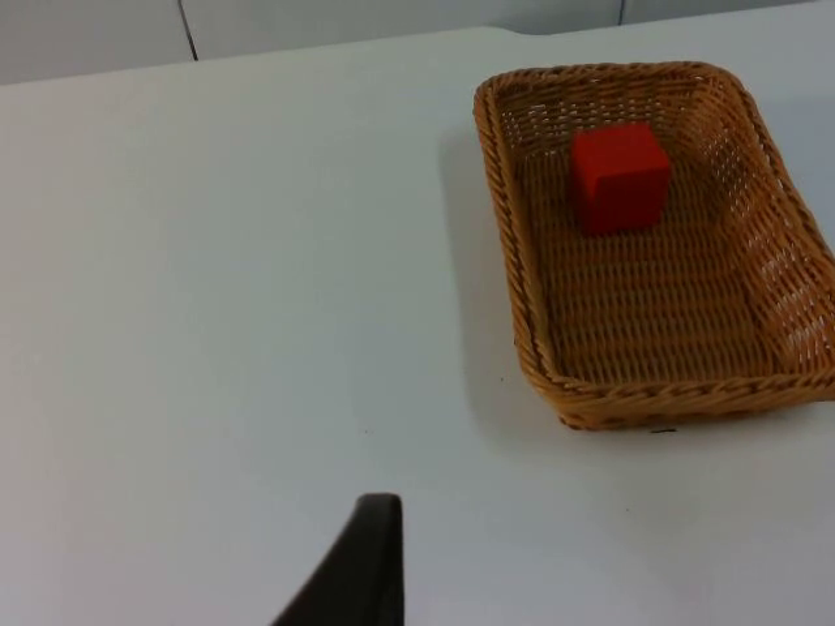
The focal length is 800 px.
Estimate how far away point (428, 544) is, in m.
0.410
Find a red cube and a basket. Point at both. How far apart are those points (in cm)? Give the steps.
Red cube: at (619, 162), depth ≈ 49.9 cm
Basket: at (697, 316), depth ≈ 48.6 cm
Difference in the image plane ≈ 10.5 cm
Depth difference = 49.9 − 48.6 = 1.3 cm
Distance = √(difference in the image plane² + depth difference²) = √(10.5² + 1.3²) = 10.6 cm
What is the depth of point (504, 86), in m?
0.559
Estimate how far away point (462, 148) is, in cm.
62.2
